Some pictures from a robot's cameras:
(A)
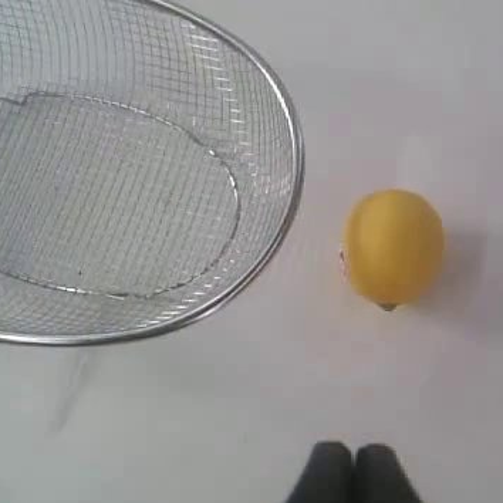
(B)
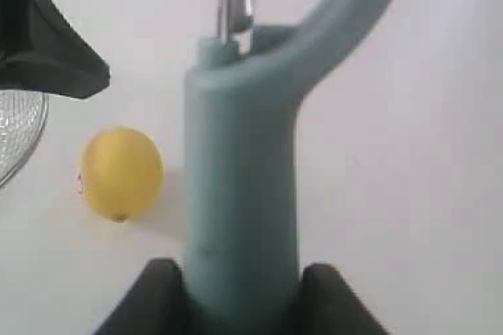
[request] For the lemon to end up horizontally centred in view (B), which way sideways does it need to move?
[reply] right
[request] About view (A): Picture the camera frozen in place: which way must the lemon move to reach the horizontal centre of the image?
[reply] left
